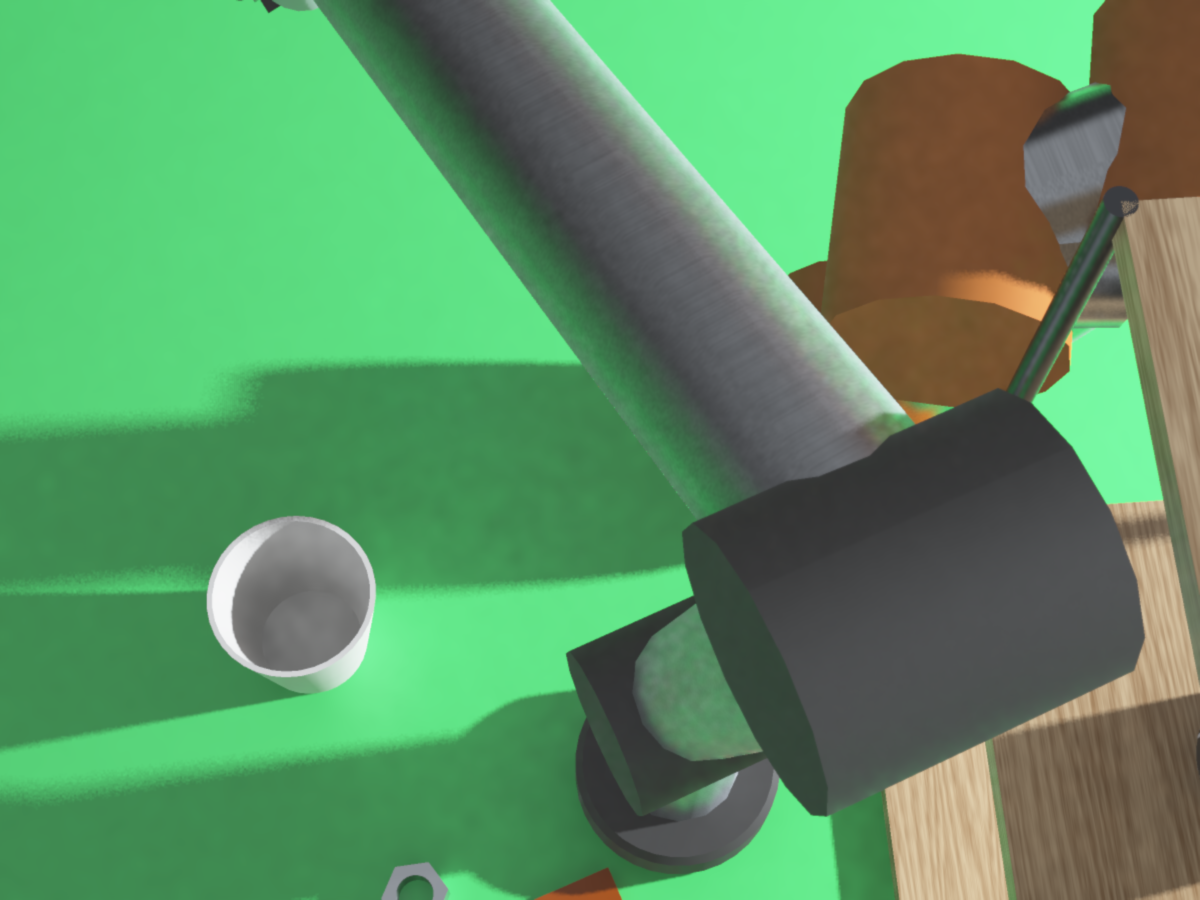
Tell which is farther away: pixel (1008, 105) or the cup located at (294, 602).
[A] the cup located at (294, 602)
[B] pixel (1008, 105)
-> A
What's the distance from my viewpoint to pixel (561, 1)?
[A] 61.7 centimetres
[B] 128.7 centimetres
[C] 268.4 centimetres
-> B
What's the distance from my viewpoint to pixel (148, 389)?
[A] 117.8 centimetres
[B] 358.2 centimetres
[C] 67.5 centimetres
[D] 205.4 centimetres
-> A
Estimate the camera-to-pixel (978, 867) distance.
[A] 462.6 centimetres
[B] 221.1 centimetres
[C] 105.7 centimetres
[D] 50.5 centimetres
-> C
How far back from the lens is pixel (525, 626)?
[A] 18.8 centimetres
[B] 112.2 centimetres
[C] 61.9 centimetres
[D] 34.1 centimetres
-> B
